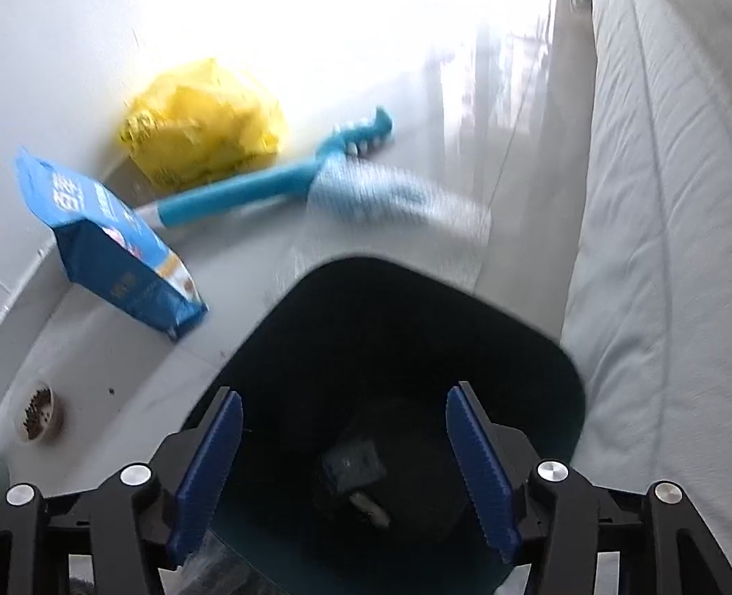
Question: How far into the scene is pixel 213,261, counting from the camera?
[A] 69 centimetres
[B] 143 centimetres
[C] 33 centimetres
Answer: A

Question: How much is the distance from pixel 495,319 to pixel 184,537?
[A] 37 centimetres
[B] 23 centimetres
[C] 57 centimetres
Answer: B

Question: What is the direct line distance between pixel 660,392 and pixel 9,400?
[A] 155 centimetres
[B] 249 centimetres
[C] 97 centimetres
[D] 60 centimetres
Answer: C

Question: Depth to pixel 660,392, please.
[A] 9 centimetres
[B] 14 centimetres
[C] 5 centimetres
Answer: B

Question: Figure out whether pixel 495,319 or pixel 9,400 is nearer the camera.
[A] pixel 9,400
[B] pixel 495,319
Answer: B

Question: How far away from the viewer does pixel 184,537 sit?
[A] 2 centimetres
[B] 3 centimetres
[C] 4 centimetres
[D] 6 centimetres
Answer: D

